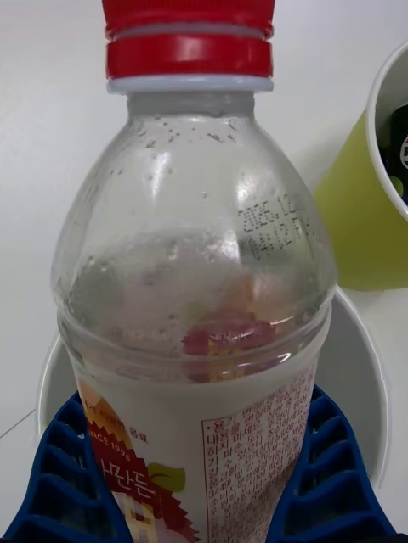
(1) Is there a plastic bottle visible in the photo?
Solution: Yes, a plastic bottle is visible.
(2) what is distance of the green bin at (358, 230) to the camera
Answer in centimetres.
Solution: 30.5 cm
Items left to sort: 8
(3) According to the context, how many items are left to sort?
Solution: There are 8 items left to sort.
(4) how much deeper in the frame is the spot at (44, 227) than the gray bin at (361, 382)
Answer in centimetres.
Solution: 23.0 cm
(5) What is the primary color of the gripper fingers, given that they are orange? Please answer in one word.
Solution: Blue
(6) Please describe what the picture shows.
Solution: A clear plastic bottle with a red cap and a printed label is held between blue gripper fingers above a white or light gray container, with a yellow-green container to the right on a pale surface.
